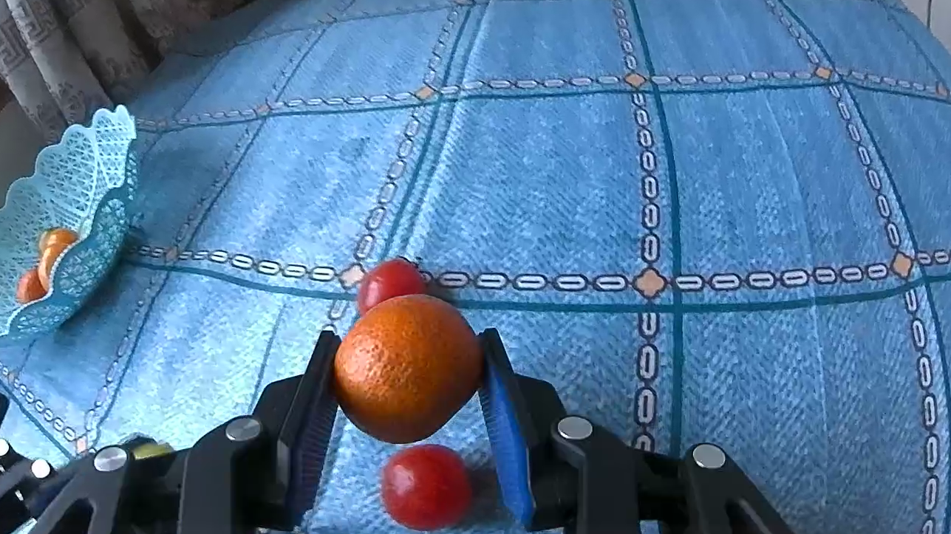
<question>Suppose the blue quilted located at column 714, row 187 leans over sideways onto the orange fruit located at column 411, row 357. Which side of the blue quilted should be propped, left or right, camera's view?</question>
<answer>left</answer>
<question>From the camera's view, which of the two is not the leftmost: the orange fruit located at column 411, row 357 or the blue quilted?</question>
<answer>the blue quilted</answer>
